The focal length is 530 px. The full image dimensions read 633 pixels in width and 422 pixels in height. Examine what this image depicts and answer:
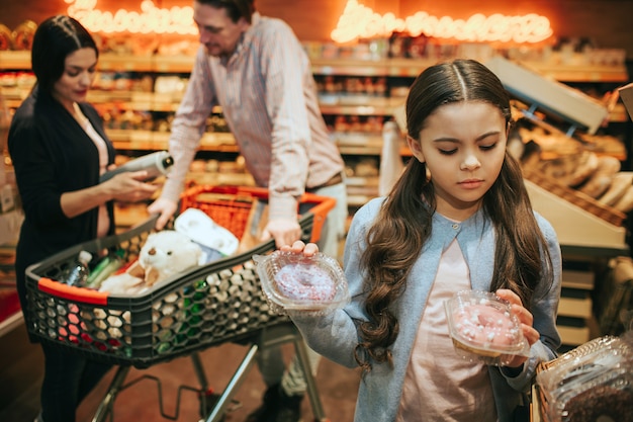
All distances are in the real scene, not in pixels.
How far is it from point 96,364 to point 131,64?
3.49 meters

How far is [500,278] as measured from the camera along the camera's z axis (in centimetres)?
113

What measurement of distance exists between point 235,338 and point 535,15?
14.5 ft

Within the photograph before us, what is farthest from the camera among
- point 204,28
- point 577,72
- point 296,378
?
point 577,72

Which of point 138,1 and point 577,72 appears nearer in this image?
point 577,72

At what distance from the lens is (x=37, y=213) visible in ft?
5.81

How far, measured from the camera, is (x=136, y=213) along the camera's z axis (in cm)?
532

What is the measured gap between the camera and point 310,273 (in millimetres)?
1146

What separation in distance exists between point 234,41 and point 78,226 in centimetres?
89

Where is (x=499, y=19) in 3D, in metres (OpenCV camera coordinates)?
(1.65, -1.73, 4.80)

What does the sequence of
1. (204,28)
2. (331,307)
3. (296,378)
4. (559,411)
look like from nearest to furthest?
(559,411) → (331,307) → (204,28) → (296,378)

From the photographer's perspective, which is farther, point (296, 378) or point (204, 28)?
point (296, 378)

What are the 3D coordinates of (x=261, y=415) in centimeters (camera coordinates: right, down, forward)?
(-26, 95, 246)

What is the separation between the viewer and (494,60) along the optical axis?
98.0 inches

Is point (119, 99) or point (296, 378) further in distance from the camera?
point (119, 99)

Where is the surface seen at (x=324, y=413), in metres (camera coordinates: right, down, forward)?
(0.03, 0.87, 2.29)

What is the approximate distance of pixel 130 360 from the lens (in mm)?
1439

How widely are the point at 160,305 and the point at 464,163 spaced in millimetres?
931

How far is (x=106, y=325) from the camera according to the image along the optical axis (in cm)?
142

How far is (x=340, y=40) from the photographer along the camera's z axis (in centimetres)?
512

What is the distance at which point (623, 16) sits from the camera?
15.4ft

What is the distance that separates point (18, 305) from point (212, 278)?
1676 mm

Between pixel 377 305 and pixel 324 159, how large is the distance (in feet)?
3.78
